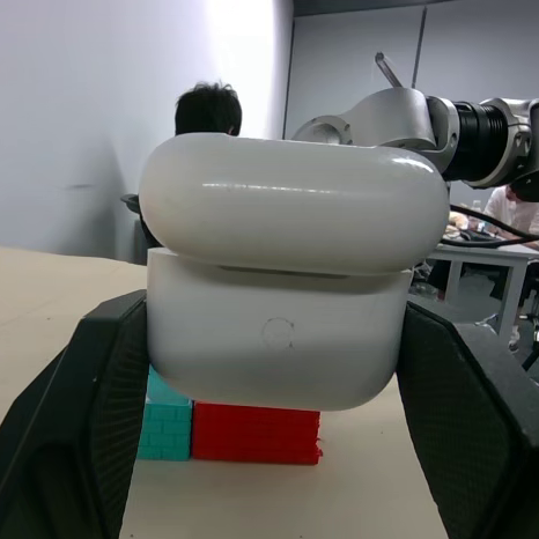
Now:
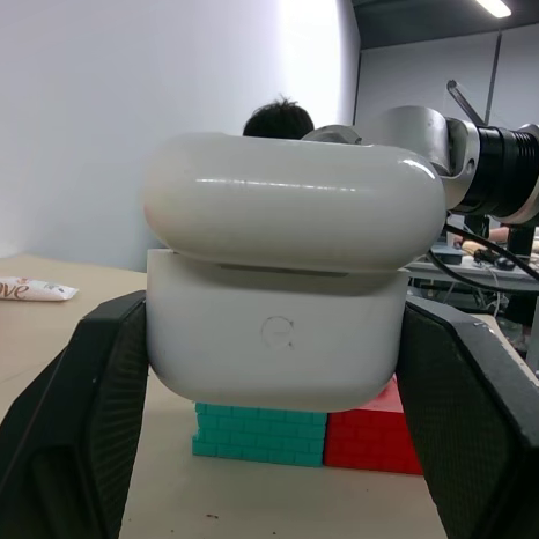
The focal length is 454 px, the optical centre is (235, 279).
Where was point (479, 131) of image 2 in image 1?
moved
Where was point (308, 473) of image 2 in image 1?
[178, 464]
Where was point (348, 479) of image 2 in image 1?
[217, 467]
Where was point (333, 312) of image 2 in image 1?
moved
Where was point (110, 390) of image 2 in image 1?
on the gripper
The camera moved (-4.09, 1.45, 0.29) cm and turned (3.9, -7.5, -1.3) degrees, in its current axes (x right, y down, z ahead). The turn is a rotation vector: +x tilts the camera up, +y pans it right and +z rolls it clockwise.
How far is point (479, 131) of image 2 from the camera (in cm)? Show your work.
Same point in image 1: it moved, so can't triangulate
Estimated depth ~ 27.6 cm
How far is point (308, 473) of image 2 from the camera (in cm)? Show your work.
Same point in image 1: (178, 464)
Lens distortion: small
With the camera's turn undone = (178, 464) rotated by (-3.9, 7.5, 1.3) degrees = (232, 499)
Shift in x = 232 - 308 = -76 px
Pixels from centre = 232 - 235 = -3 px
Depth = (focal length * move right - pixels from centre * move ahead) / shift = (454 * (-4.09) - (-3) * 0.29) / (-76) = (-1856.86 - (-0.87)) / (-76) = -1855.99 / (-76) = 24.4 cm
